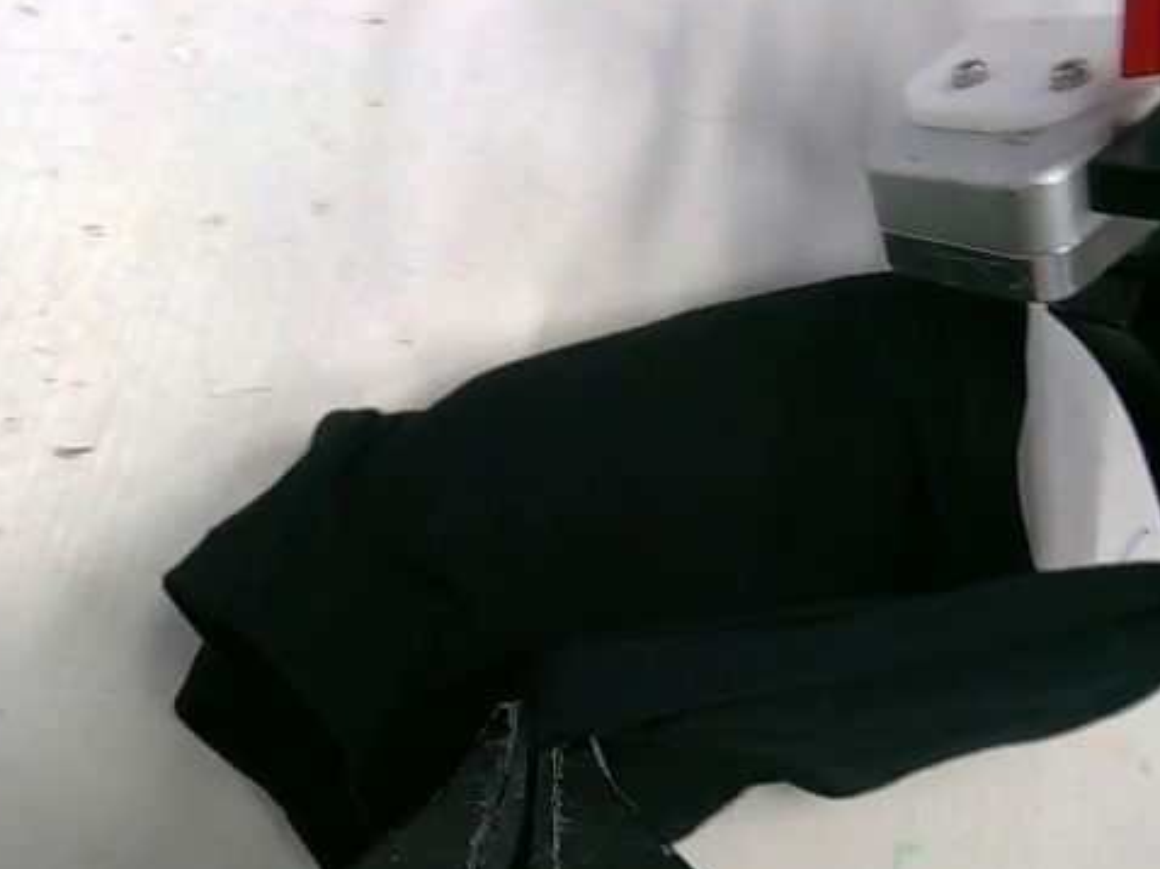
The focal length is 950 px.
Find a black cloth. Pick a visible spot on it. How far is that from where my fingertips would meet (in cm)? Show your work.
Where the fingertips would meet: at (545, 717), depth: about 14.8 cm
Black cloth: at (719, 535), depth: about 22.2 cm
Ahead = object depth - fingertip depth = 22.2 - 14.8 = 7.4 cm
Right of the fingertips: about 3.6 cm
Down from the fingertips: about -3.1 cm
Distance = sqrt(ahead^2 + right^2 + down^2) = sqrt(7.4^2 + 3.6^2 + (-3.1)^2) = 8.8 cm
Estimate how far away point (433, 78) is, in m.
0.198
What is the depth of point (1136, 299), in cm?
18.9
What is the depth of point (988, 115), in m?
0.150
